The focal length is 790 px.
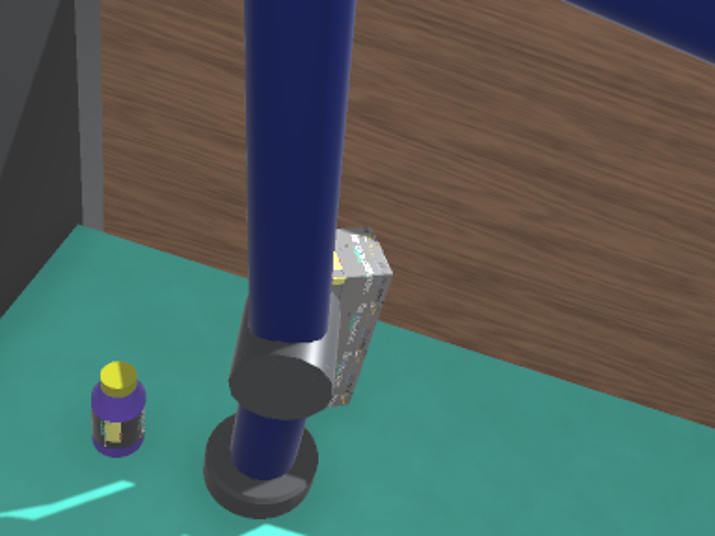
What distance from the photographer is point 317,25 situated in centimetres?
42.7

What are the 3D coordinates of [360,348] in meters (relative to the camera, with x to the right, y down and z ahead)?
(0.003, 0.081, 0.785)

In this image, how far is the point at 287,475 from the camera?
73.6 centimetres

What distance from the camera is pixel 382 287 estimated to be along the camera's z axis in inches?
28.62

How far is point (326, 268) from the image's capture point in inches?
22.19

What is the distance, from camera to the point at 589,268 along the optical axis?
960 mm

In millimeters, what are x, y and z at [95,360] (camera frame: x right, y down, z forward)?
(-265, 95, 829)

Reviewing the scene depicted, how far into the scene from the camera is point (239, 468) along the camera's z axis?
0.726m

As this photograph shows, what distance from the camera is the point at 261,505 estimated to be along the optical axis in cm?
71.5

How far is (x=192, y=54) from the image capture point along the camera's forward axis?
902 mm

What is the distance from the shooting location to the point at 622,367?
3.449 ft
